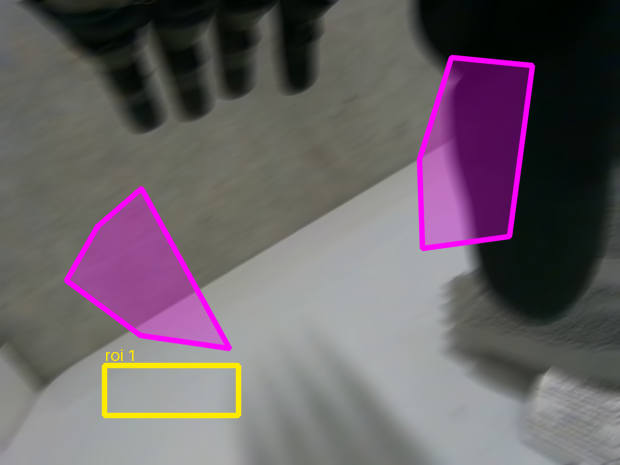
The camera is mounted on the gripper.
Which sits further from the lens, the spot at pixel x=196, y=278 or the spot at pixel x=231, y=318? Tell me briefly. The spot at pixel x=196, y=278, it's more distant.
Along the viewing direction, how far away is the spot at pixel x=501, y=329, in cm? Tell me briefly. Approximately 22 cm.
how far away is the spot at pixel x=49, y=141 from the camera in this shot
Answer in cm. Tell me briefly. Roughly 57 cm from the viewpoint.
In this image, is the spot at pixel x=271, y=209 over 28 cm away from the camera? Yes
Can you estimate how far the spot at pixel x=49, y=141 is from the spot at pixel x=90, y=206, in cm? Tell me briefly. 11 cm or so.
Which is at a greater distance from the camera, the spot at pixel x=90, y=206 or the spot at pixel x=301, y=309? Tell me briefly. That would be the spot at pixel x=90, y=206.
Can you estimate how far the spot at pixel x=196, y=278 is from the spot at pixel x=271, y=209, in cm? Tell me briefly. About 18 cm, straight-line.
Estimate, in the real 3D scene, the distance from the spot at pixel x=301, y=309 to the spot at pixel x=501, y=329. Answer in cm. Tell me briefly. About 23 cm, straight-line.
